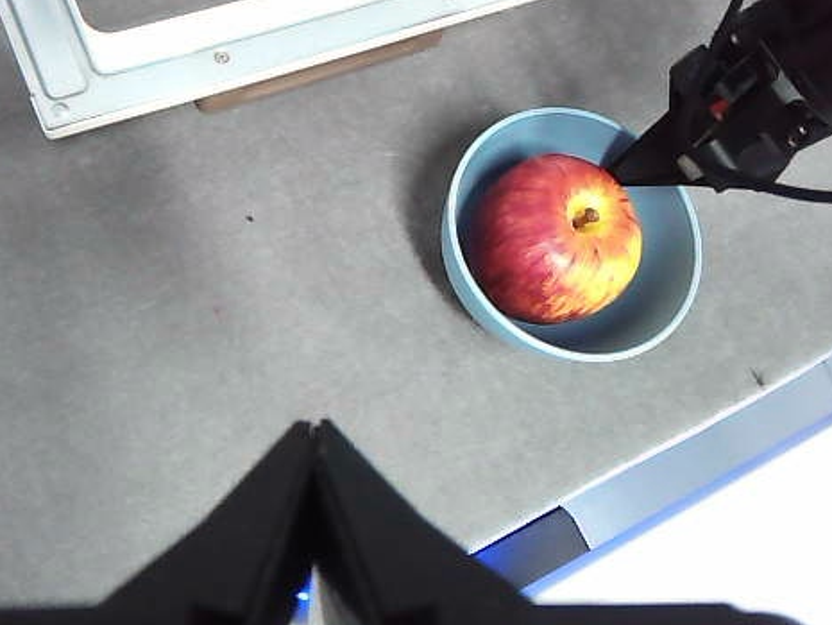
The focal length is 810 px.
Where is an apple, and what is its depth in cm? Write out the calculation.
Pixel: (555, 246)
Opposite edges: (495, 182), (613, 300)
Size in pixels = sqrt((613 - 495)^2 + (300 - 182)^2) = 167 px
Physical size ≈ 7.3 cm
Distance = focal length * physical size / size in pixels = 810 * 7.3 / 167 = 35.4 cm
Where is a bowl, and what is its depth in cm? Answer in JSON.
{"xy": [653, 303], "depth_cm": 37.2}
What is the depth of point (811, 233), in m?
0.45
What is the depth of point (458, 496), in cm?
37.2
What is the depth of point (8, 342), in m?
0.36
